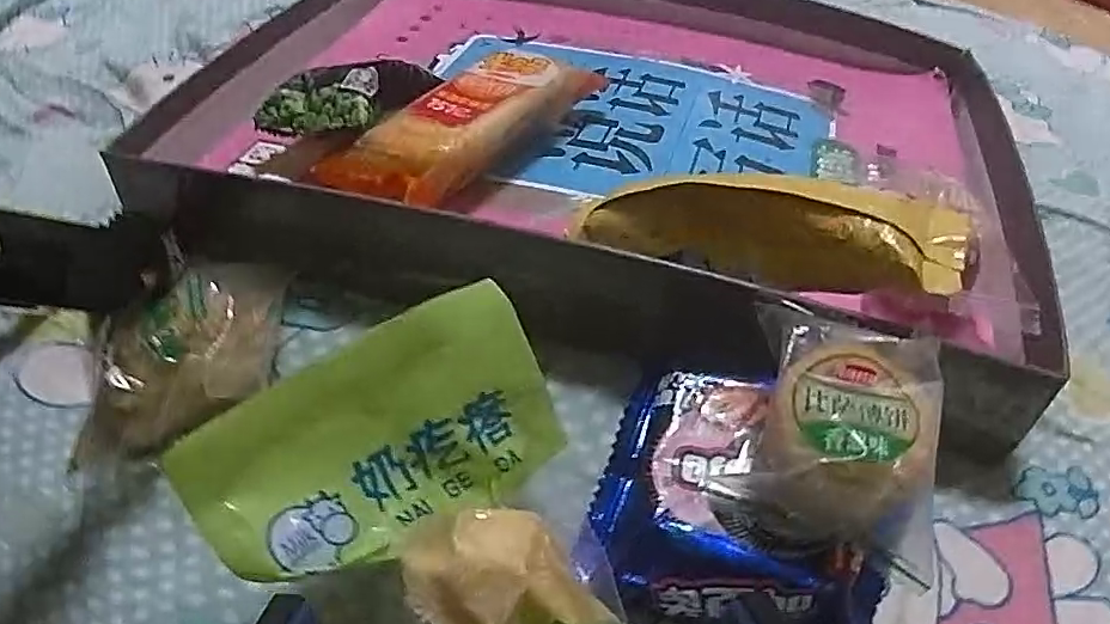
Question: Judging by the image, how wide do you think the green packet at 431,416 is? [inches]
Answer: 1.5 inches

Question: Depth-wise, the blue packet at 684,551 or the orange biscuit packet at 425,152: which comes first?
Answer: The blue packet

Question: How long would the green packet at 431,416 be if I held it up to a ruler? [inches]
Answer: 3.1 inches

